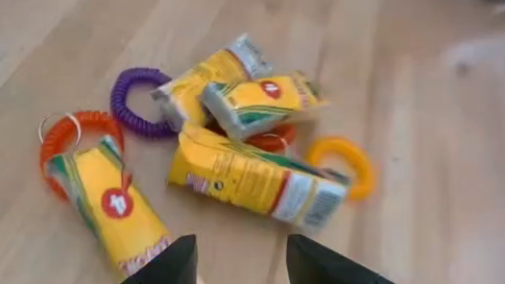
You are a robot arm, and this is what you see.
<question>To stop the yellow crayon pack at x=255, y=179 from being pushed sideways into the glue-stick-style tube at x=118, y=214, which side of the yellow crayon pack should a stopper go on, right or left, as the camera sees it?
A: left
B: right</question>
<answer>A</answer>
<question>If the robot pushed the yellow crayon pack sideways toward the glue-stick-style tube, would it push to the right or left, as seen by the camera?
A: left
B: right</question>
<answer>A</answer>
